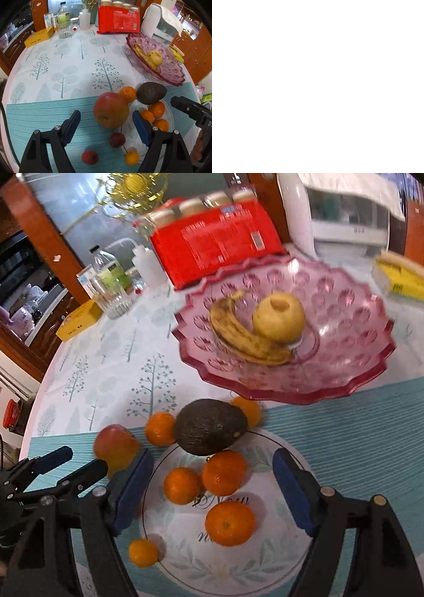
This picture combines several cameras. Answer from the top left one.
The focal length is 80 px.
Query: Is it more than 89 mm from the camera to the point at [57, 152]?
A: Yes B: No
Result: B
Query: Depth reading at the big apple seen at [110, 109]?
A: 126 mm B: 36 mm C: 83 mm D: 55 mm
Result: A
Query: how far apart the round counter seen at [39, 69] and the big apple seen at [110, 109]
A: 267 mm B: 171 mm C: 110 mm D: 70 mm
Result: A
